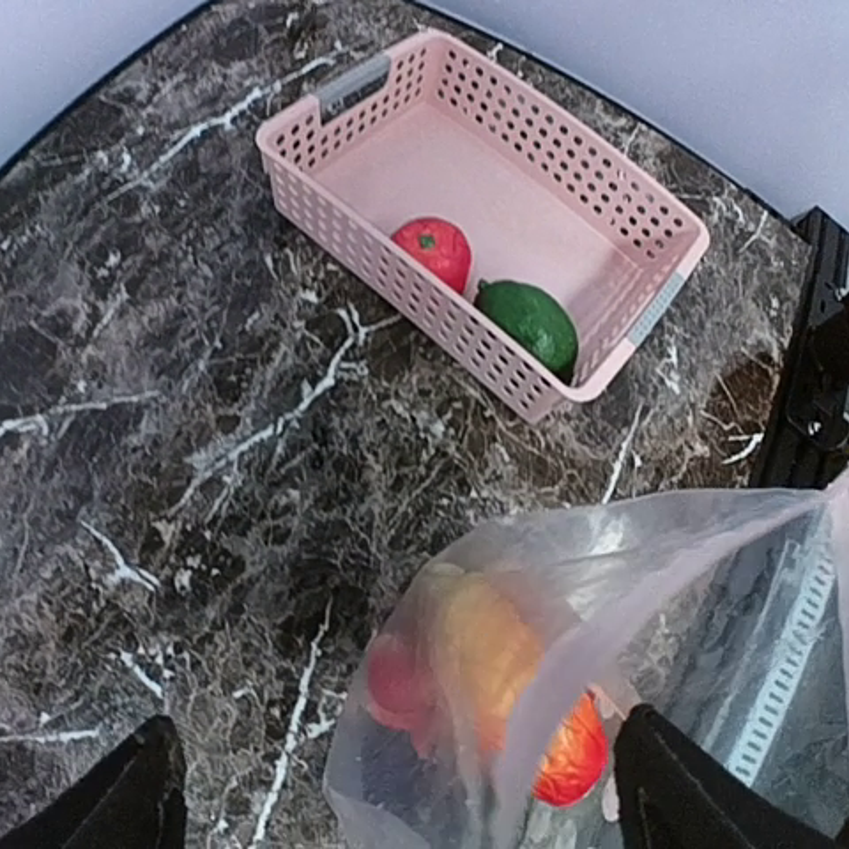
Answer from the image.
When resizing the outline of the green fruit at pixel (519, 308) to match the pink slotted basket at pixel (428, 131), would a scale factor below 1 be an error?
yes
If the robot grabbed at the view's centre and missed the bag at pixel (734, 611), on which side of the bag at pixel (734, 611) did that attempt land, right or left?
left
